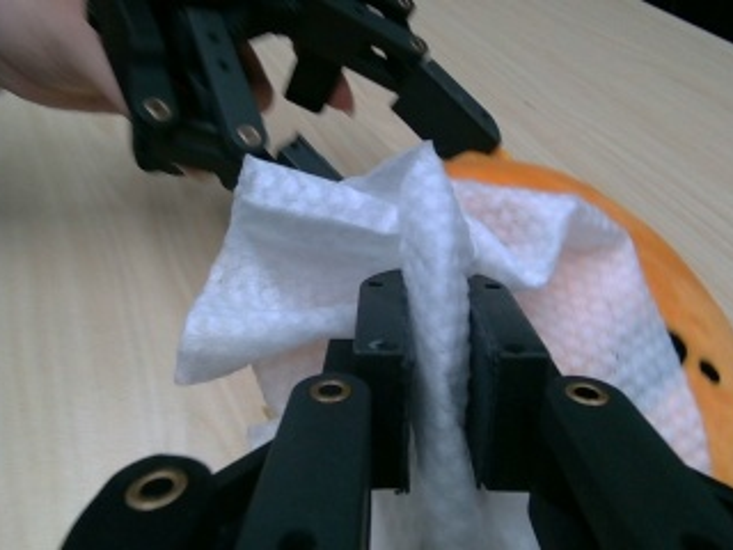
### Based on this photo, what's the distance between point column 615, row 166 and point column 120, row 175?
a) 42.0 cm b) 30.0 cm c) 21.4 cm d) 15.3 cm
b) 30.0 cm

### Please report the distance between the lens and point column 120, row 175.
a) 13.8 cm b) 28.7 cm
b) 28.7 cm

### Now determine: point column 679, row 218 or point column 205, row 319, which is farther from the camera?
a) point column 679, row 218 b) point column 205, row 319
a) point column 679, row 218

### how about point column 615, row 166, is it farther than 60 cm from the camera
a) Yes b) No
b) No

